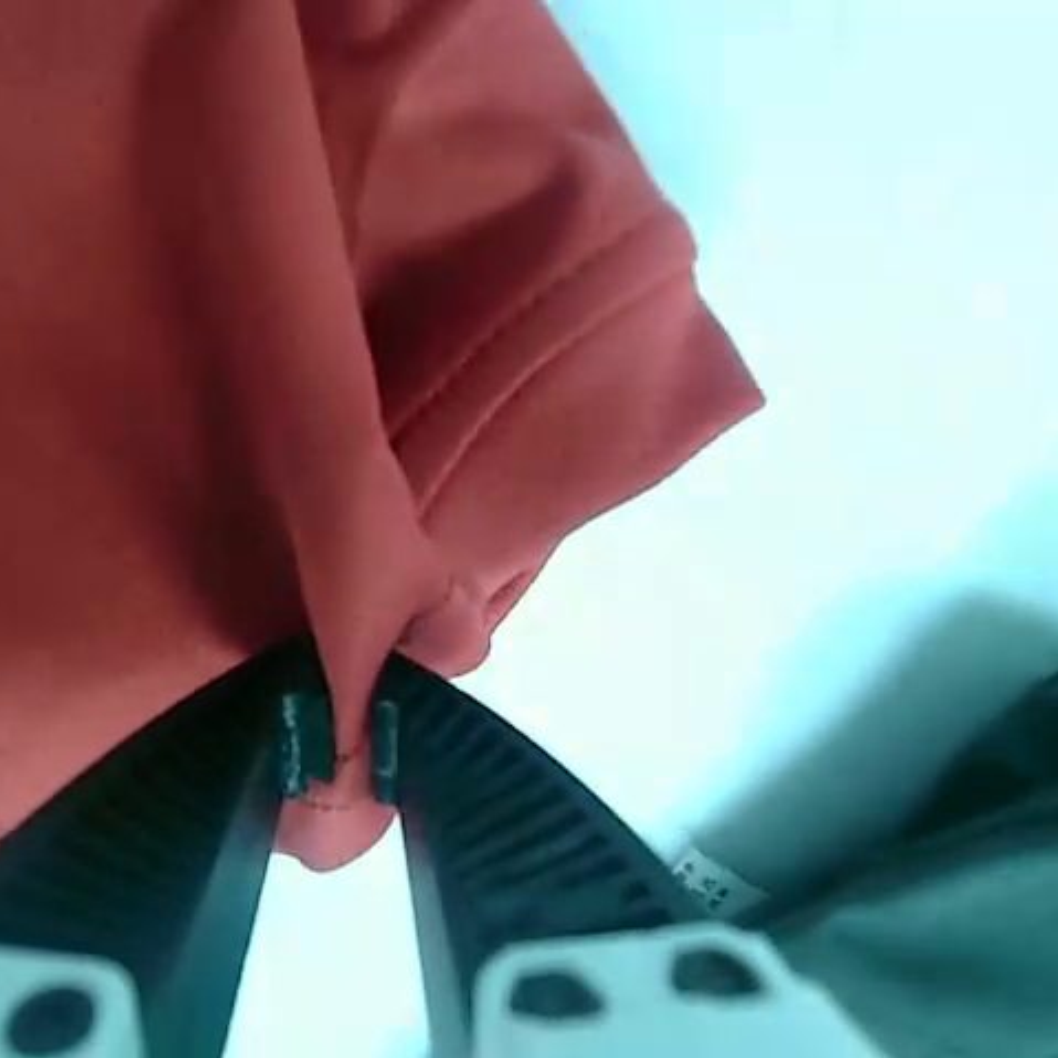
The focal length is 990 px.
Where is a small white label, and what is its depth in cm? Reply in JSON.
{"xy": [721, 889], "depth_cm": 17.3}
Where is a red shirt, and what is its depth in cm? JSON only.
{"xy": [122, 343], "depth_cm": 12.8}
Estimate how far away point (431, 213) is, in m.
0.117
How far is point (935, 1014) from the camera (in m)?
0.156
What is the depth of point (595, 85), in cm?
11.2
